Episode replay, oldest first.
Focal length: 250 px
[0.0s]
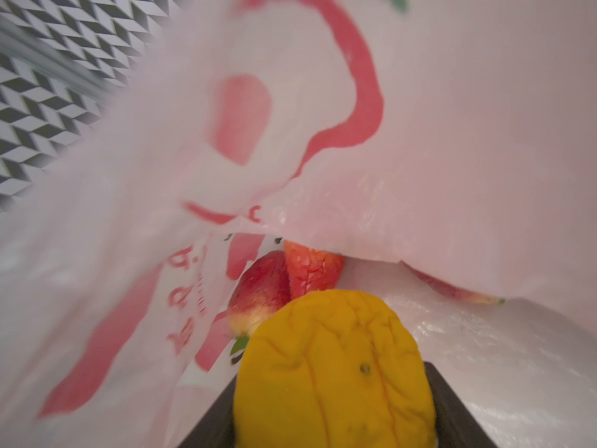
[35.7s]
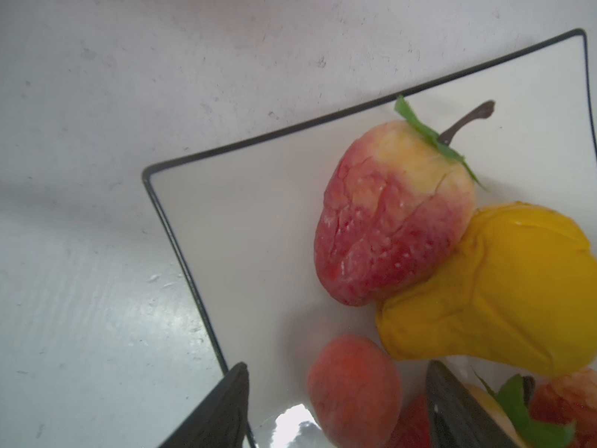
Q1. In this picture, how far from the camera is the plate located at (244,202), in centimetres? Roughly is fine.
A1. 13

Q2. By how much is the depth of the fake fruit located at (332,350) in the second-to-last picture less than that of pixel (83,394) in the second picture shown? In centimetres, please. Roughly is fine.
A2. 6

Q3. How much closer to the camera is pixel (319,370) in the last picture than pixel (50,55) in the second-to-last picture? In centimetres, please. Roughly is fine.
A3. 34

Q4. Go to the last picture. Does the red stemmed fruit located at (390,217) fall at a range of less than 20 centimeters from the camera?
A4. yes

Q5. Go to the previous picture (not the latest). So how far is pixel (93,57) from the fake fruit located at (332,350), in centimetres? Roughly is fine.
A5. 60

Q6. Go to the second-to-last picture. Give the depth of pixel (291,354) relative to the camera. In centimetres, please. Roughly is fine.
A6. 7

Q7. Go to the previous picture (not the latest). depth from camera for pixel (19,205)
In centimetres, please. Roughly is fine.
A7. 43

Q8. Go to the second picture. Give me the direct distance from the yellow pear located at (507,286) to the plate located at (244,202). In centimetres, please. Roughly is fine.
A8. 11

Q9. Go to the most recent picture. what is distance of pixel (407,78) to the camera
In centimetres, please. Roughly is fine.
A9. 14

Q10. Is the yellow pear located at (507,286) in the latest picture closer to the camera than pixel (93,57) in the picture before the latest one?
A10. yes

